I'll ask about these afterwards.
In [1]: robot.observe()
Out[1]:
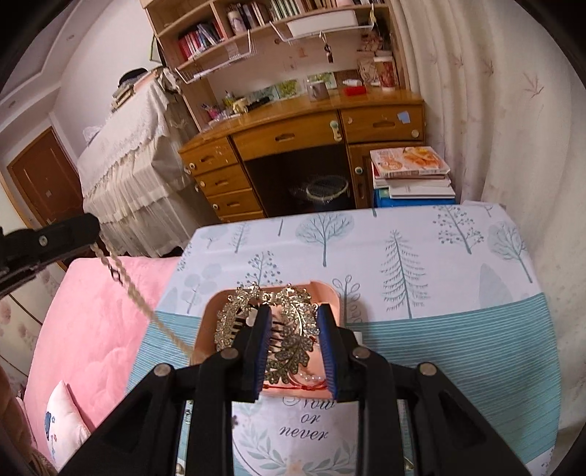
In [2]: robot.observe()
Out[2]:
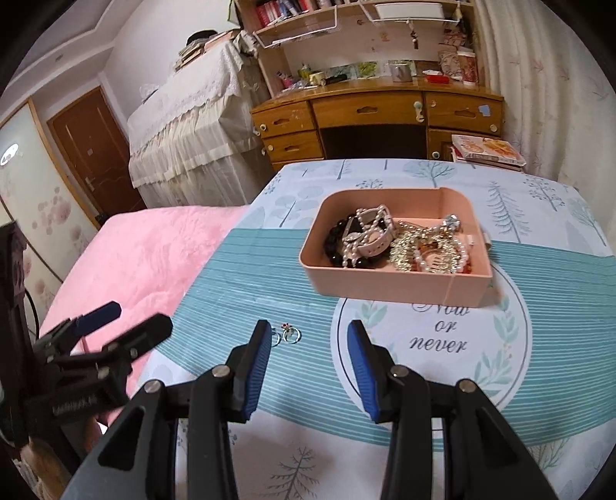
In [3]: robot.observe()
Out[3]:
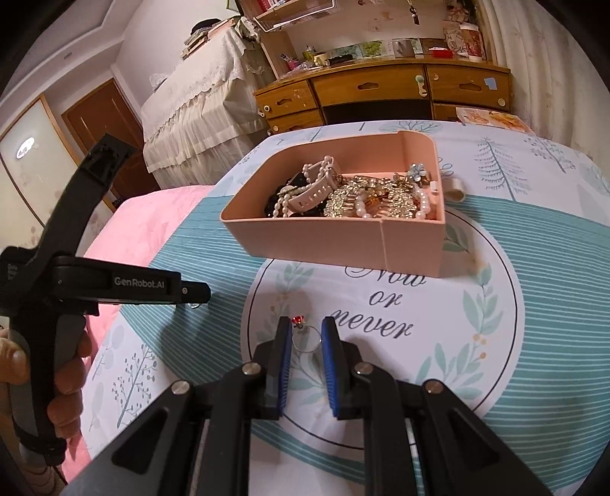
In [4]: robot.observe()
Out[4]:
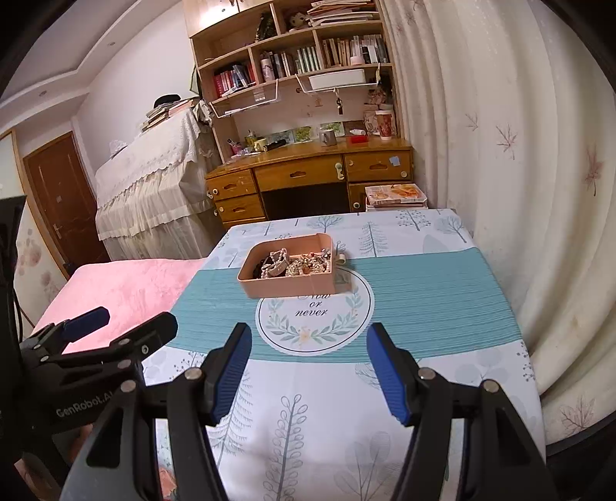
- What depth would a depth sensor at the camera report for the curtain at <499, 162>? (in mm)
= 304
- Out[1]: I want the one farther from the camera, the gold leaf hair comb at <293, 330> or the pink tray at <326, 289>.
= pink tray
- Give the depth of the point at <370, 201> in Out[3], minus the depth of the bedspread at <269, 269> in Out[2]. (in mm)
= -110
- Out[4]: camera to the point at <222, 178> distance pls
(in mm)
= 1264
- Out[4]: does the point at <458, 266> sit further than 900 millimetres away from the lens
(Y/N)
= N
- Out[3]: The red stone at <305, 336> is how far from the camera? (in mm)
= 147
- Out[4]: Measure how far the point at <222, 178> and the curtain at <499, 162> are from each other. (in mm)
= 1338
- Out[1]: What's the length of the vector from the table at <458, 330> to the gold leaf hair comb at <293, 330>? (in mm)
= 217
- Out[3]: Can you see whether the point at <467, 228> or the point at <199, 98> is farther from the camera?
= point at <199, 98>
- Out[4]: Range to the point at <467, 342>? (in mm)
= 270
